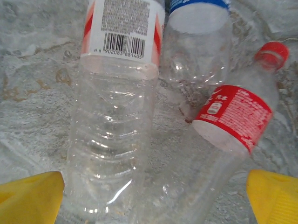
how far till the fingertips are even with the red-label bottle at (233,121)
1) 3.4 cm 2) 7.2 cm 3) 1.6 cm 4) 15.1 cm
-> 2) 7.2 cm
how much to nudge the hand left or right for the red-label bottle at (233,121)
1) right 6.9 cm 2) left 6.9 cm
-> 1) right 6.9 cm
